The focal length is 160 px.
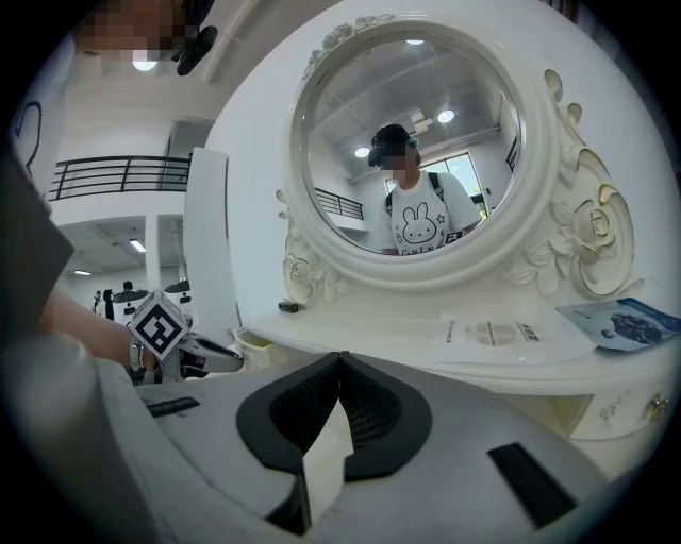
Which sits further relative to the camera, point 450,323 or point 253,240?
point 253,240

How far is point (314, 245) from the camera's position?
32.2 cm

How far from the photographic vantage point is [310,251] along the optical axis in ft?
1.14

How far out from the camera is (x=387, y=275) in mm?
228

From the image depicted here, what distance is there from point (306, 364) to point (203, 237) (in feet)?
3.57

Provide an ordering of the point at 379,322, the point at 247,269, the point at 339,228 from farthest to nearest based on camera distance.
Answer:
the point at 247,269 > the point at 339,228 > the point at 379,322

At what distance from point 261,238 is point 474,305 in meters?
0.61

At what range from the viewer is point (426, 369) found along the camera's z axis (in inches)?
4.41

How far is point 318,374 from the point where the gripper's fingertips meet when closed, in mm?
27

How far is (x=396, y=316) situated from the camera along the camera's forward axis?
0.793 feet

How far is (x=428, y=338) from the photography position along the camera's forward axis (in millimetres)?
159

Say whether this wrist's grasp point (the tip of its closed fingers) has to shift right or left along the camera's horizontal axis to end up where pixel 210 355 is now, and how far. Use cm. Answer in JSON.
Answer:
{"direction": "left", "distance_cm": 20.1}

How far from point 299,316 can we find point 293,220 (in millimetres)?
223

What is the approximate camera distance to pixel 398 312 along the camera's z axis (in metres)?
0.24

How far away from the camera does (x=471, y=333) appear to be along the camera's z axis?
135mm

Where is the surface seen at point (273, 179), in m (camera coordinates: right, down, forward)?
(-0.210, -0.284, 0.440)

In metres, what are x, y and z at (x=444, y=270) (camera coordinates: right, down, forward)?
(0.127, 0.001, 0.178)

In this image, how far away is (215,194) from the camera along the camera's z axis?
83.6 cm

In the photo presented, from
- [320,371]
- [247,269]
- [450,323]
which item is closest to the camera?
[320,371]

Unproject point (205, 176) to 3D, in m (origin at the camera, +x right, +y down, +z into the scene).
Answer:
(-0.891, -0.614, 0.780)

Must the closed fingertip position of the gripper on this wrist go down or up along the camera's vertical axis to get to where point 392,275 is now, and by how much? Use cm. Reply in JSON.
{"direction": "up", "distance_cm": 4.5}

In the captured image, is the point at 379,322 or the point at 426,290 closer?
the point at 426,290

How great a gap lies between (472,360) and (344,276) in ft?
0.76

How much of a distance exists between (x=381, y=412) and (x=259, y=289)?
66.2 cm

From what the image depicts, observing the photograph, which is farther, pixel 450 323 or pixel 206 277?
pixel 206 277

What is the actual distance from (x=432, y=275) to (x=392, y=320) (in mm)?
94

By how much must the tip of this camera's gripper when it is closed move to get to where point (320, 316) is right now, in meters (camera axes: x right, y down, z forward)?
(-0.036, 0.043, 0.218)
